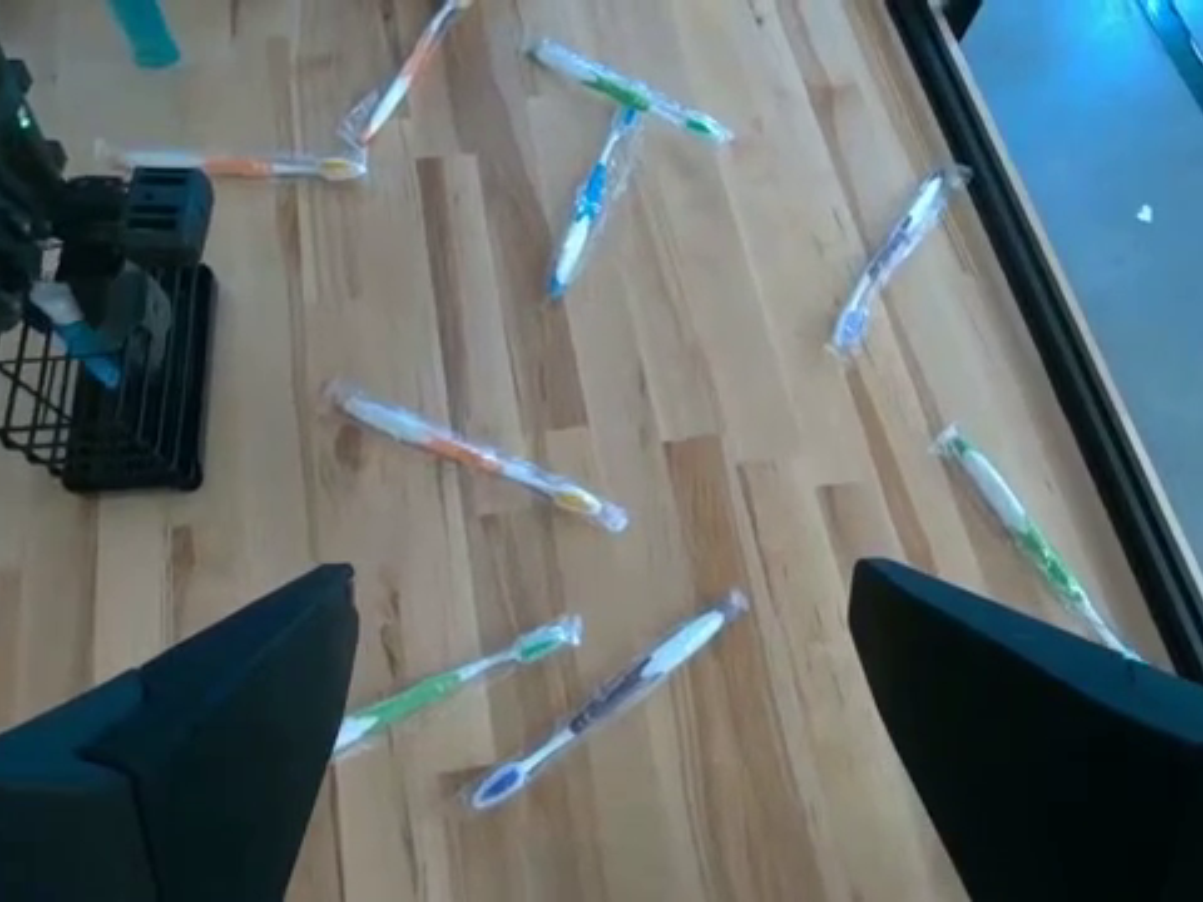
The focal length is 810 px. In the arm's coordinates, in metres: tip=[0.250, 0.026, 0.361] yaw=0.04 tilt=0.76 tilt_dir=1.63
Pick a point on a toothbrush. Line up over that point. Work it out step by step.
Toothbrush: pixel (690, 637)
Where the gripper would land: (571, 745)
Offset right in the picture ~ 0.069 m
Offset up in the picture ~ 0.059 m
Picture right, in the arm's axes = (cos(yaw), sin(yaw)) = (cos(0.04), sin(0.04)) = (0.999, 0.040)
Picture up, in the arm's axes = (-sin(yaw), cos(yaw)) = (-0.040, 0.999)
Move = offset right * picture right + offset up * picture up = 0.069 * (0.999, 0.040) + 0.059 * (-0.040, 0.999) = (0.067, 0.062) m
Target = tip + move = (0.250, 0.026) + (0.067, 0.062) = (0.317, 0.088) m
Length of the move = sqrt(0.067**2 + 0.062**2) = 0.091 m
Lined up to begin with (within 0.02 m)? 0.091 >= 0.02, so no
